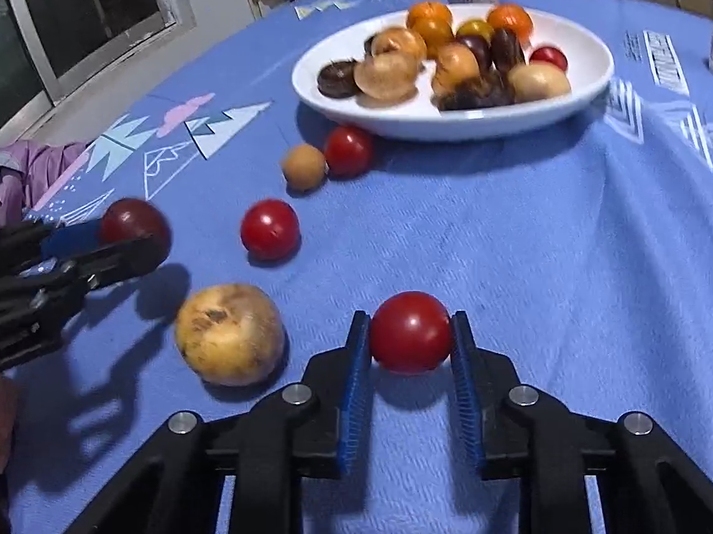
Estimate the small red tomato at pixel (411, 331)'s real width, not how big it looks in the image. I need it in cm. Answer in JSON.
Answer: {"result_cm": 2.5}
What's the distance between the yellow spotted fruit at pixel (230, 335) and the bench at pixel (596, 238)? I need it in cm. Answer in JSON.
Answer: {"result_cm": 17.1}
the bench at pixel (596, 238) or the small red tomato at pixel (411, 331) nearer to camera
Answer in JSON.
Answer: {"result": "small red tomato"}
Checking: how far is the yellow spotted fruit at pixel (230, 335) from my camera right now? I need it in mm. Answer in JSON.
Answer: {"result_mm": 129}
